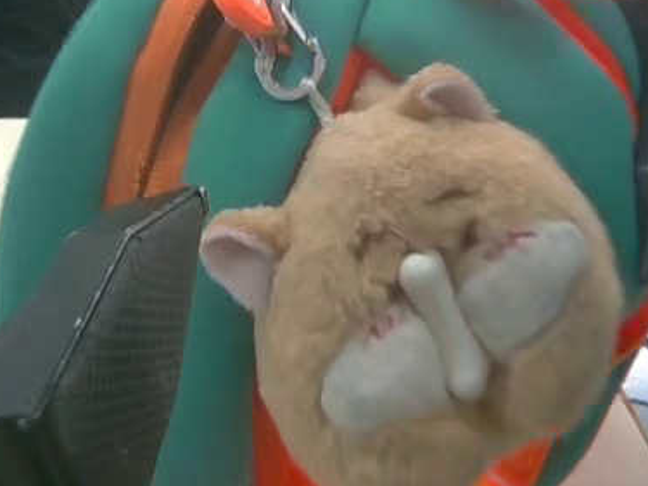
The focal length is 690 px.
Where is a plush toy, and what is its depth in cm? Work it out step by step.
Pixel: (429, 286)
Edges: (277, 426), (562, 170)
Span in pixels = sqrt((562 - 277)^2 + (426 - 170)^2) = 383 px
Physical span: about 6.5 cm
Depth = focal length * physical span / span in pixels = 690 * 6.5 / 383 = 11.7 cm
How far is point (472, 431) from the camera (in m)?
0.109
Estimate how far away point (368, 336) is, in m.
0.108
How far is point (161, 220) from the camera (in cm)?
8.3
